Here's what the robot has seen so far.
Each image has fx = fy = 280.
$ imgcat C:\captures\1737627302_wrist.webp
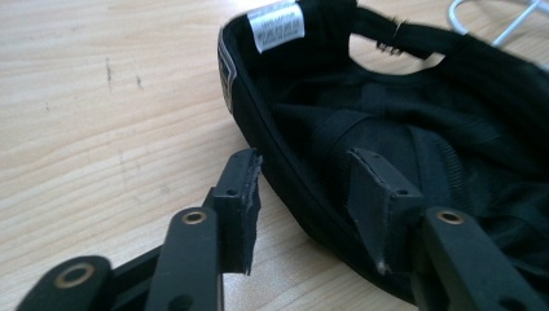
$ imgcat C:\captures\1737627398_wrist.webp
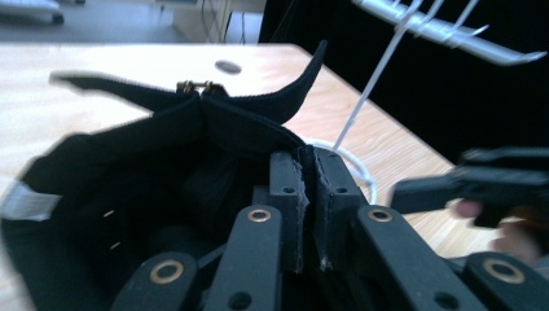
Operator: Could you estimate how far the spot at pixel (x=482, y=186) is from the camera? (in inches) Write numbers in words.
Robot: seven inches
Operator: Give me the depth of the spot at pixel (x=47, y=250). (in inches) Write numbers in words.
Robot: five inches
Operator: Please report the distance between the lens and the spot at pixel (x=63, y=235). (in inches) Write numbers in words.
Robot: five inches
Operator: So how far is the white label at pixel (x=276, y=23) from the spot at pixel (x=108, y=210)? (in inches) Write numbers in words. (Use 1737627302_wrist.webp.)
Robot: five inches
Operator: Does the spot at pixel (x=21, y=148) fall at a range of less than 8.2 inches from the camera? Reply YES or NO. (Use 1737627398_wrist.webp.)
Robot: NO
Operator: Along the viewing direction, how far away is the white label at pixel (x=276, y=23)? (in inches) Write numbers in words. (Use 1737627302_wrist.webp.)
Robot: six inches
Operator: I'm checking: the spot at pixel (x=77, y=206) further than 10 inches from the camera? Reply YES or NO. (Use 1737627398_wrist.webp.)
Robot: NO
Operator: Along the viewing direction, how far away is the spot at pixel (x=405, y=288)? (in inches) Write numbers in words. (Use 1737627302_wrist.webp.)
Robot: four inches
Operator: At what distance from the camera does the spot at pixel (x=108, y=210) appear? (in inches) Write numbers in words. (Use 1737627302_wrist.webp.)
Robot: six inches
